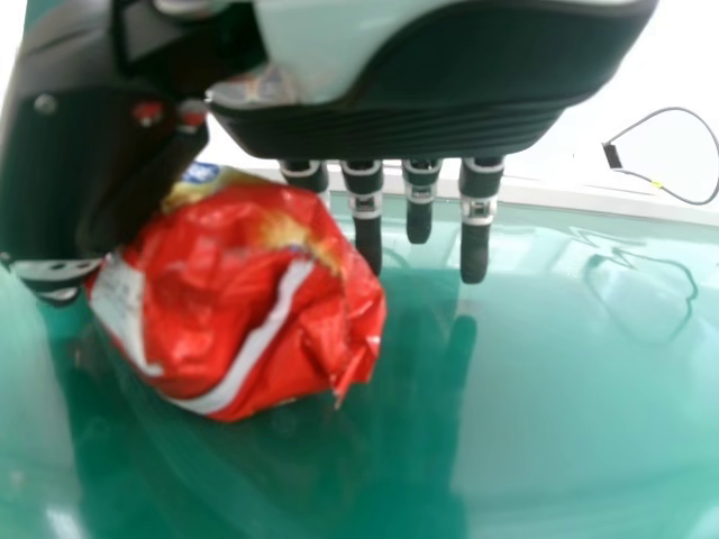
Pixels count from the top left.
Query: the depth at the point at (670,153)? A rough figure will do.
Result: approximately 44 cm
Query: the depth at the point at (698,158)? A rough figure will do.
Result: approximately 44 cm
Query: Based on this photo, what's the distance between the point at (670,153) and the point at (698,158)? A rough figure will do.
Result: approximately 5 cm
